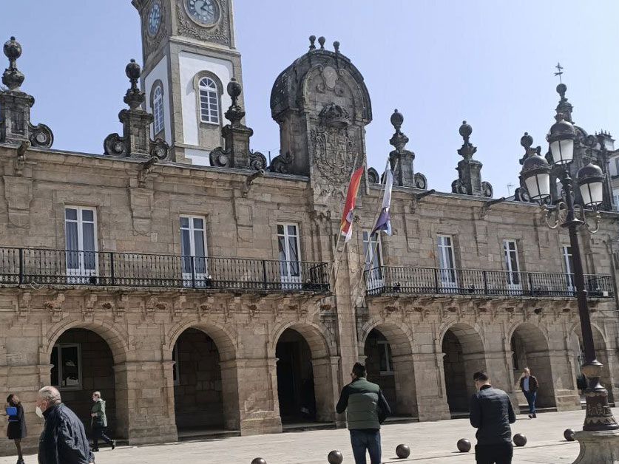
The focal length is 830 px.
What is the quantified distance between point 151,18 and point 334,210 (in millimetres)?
16410

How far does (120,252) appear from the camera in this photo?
790 inches

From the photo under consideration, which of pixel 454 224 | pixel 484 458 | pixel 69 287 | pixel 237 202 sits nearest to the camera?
pixel 484 458

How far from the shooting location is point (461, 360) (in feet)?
93.3

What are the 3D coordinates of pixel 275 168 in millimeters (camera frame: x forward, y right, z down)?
(23636, -977, -1812)

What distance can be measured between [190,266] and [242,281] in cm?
142

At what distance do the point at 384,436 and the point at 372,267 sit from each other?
669cm

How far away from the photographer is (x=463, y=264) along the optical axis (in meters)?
26.6

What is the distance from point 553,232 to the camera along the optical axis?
96.8 ft

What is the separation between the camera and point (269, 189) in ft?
75.7

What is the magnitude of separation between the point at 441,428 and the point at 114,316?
8389 millimetres

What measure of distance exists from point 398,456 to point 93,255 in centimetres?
985

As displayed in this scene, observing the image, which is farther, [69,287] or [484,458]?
[69,287]

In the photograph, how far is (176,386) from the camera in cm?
2272

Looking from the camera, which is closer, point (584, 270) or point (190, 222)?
point (190, 222)

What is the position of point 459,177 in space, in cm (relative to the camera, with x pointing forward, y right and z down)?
(2815, 506, -184)

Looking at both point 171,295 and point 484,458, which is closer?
point 484,458

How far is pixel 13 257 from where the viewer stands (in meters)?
18.6

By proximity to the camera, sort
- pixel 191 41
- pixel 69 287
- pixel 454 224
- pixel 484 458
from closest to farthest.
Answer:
pixel 484 458, pixel 69 287, pixel 454 224, pixel 191 41

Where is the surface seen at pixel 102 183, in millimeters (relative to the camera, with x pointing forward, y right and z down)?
(20365, -5158, -1207)

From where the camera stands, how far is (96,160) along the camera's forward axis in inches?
792

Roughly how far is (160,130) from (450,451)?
22.1 m

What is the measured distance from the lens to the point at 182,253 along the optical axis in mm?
21356
